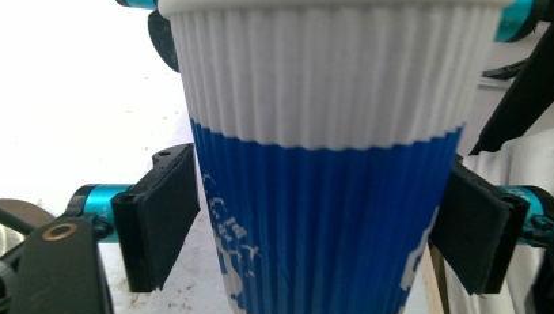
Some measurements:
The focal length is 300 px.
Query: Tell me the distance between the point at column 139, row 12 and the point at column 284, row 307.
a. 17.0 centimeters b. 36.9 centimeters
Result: b. 36.9 centimeters
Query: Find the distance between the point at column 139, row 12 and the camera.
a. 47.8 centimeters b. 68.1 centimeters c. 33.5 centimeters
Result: c. 33.5 centimeters
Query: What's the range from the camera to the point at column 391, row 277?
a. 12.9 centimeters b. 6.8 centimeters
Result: b. 6.8 centimeters
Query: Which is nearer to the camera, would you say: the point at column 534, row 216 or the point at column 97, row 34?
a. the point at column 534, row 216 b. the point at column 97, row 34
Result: a. the point at column 534, row 216
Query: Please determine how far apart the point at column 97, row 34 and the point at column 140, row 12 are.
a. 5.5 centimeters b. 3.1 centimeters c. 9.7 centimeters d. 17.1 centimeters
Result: a. 5.5 centimeters
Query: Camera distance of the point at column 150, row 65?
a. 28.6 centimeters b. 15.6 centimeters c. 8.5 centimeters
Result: a. 28.6 centimeters
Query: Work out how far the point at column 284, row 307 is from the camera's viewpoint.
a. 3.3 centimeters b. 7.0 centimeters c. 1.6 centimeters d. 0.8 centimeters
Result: b. 7.0 centimeters
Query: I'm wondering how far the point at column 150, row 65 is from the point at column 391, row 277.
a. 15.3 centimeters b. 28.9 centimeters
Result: b. 28.9 centimeters
